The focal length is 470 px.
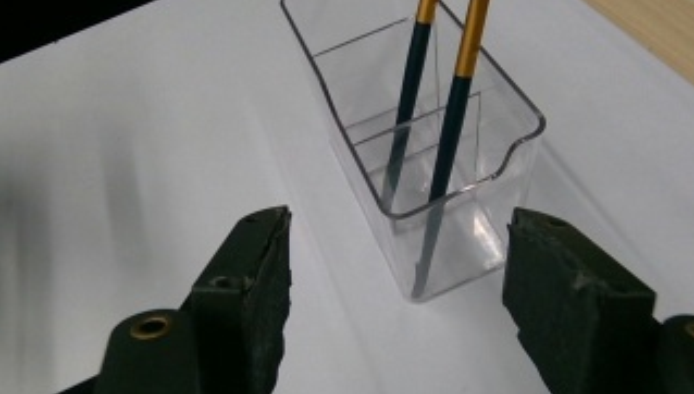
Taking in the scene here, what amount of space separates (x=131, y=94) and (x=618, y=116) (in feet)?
1.126

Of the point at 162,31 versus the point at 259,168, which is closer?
the point at 259,168

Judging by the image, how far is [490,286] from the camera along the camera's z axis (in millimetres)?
233

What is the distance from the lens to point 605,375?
7.1 cm

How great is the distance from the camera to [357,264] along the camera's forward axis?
25.5cm

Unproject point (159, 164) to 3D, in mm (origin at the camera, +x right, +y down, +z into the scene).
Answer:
(-128, -22, 326)

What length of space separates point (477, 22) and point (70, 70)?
0.365m

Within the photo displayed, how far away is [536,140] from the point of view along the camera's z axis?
0.155 m

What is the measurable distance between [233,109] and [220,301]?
289 mm

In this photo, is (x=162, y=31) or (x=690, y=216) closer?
(x=690, y=216)

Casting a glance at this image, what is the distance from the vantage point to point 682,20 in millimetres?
342

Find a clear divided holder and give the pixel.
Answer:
(499, 179)

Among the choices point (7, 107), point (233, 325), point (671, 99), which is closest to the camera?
point (233, 325)

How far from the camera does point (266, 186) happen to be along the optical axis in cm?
29.7

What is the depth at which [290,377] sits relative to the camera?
228mm

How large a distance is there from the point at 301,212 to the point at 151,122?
0.150 metres

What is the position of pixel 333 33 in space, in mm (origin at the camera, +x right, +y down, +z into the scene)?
(-7, -84, 246)

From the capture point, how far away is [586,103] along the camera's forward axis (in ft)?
0.940
